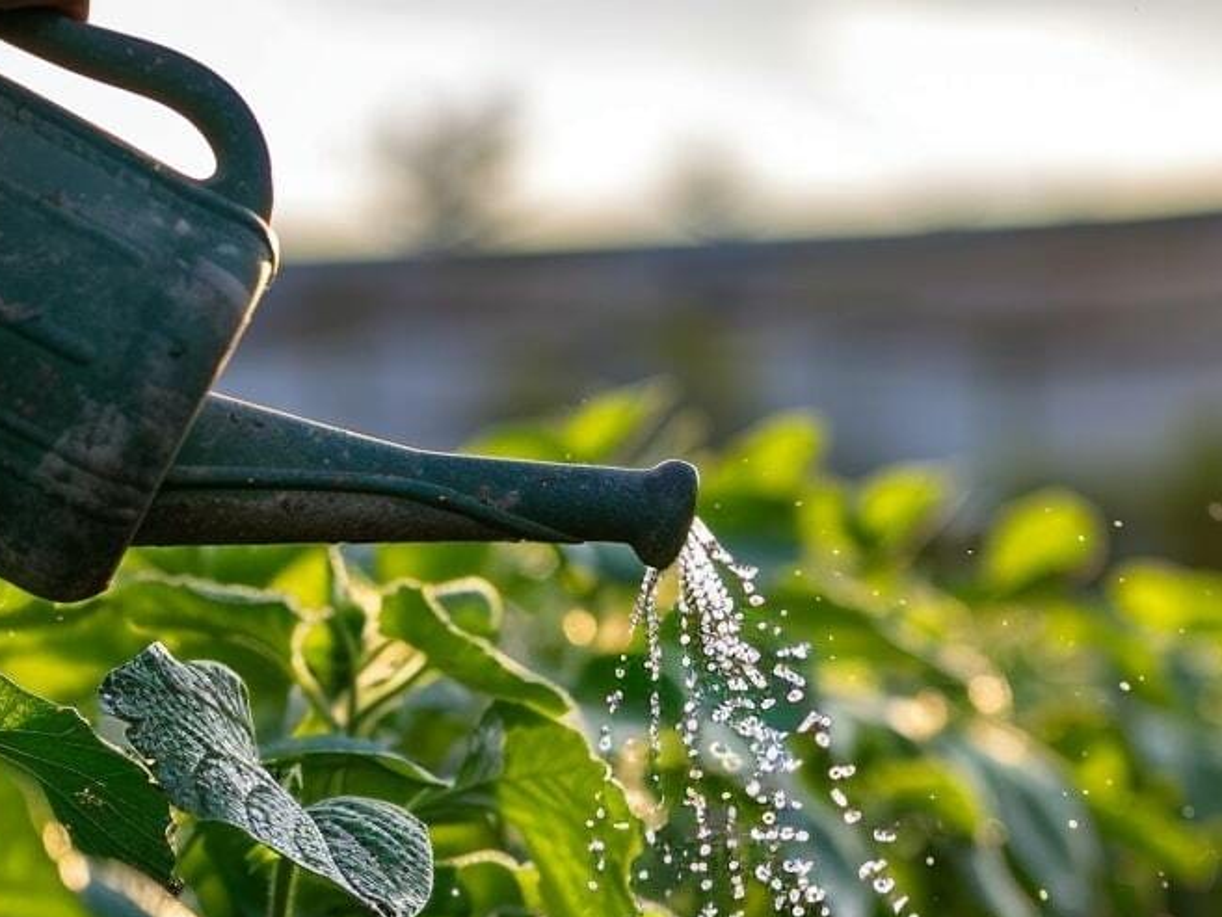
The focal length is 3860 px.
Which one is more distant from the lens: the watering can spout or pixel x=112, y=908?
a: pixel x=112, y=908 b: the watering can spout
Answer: b
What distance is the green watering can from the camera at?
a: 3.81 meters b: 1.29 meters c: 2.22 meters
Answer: b
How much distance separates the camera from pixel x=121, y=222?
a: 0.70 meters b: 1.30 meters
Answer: b
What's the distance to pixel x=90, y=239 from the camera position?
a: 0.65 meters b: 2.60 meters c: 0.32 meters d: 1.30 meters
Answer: d
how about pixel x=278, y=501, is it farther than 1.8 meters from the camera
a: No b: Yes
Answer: a
